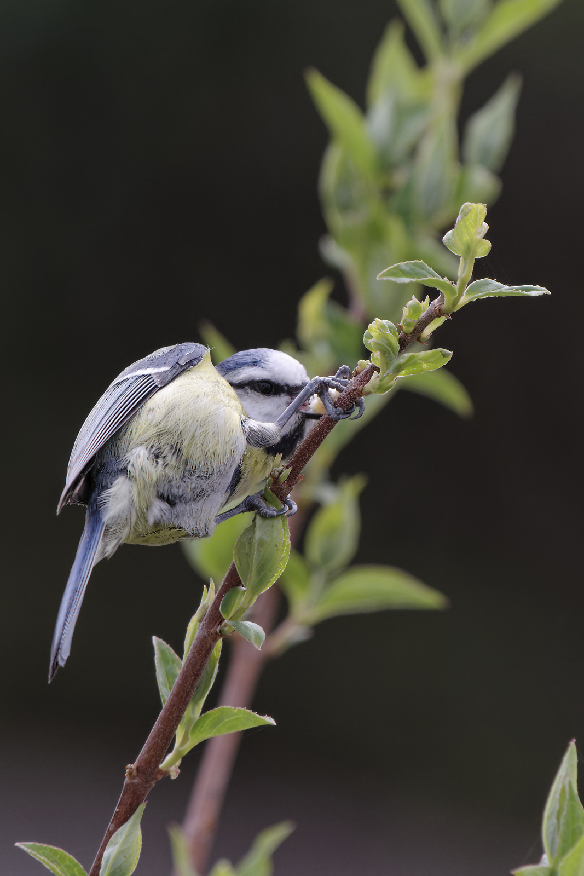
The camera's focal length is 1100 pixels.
<question>Camera-to-surface at (364, 137) range?
A) 0.29 m
B) 0.82 m
C) 0.58 m
D) 0.41 m</question>
<answer>A</answer>
<question>Between the surface at (136, 384) and the green leaf at (374, 592), what's closest to the camera?
A) the surface at (136, 384)
B) the green leaf at (374, 592)</question>
<answer>A</answer>
<question>Is the separation between the surface at (226, 614) and the camera under 0.3 m?
A) No
B) Yes</question>
<answer>B</answer>
<question>What's the straight distance from the green leaf at (374, 592) over to the surface at (364, 137)?
A) 0.03 m
B) 0.12 m
C) 0.06 m</question>
<answer>B</answer>
<question>What's the z-distance of the surface at (145, 474) from the camera?
A) 0.12 m
B) 0.21 m
C) 0.38 m
D) 0.07 m</question>
<answer>B</answer>
